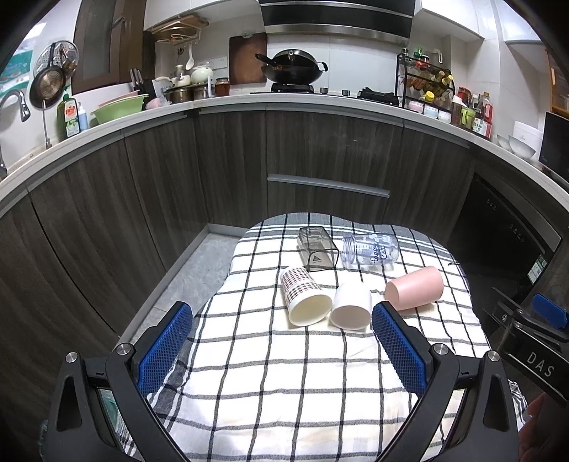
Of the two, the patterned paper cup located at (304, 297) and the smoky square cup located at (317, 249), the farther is the smoky square cup.
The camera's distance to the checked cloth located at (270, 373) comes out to 27.5 cm.
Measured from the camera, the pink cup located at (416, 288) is 33.2 cm away.
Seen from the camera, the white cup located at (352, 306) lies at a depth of 30.3 cm.
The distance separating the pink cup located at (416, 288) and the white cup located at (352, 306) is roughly 14.0 cm.
